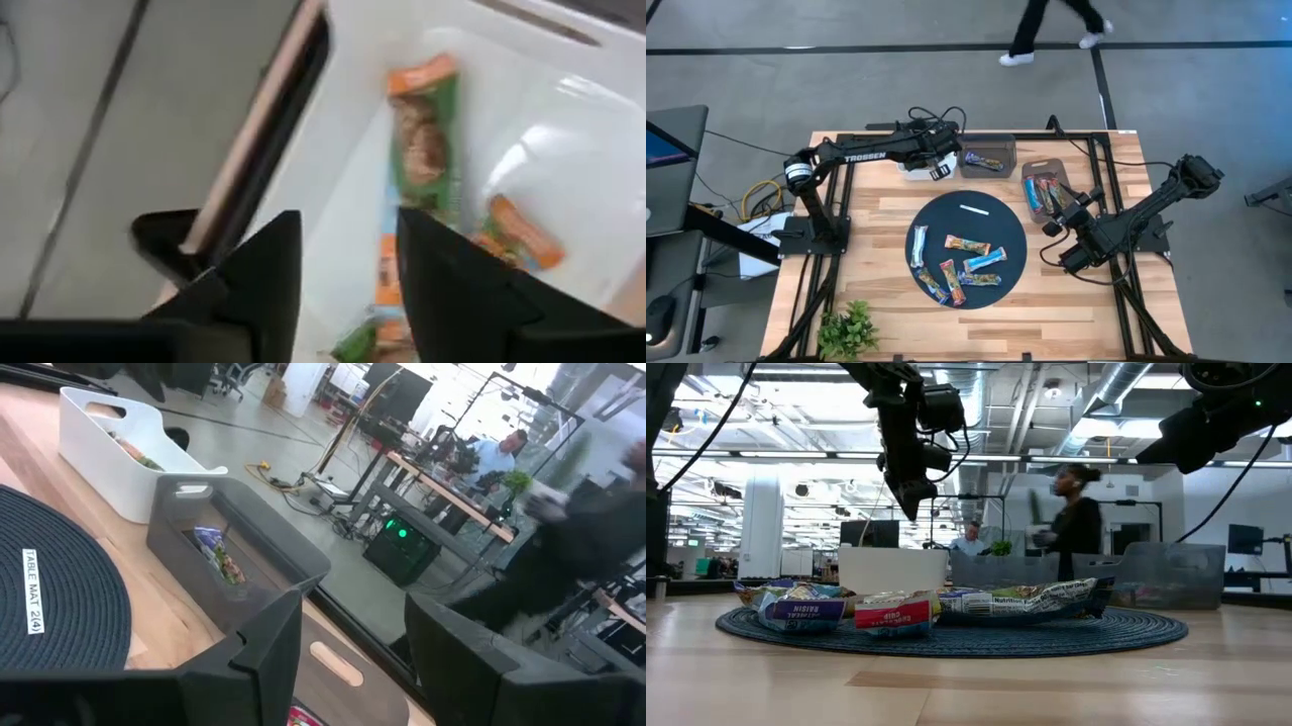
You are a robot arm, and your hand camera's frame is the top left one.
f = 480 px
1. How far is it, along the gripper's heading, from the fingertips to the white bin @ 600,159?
95 millimeters.
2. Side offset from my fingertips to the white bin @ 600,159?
Right by 116 millimeters.
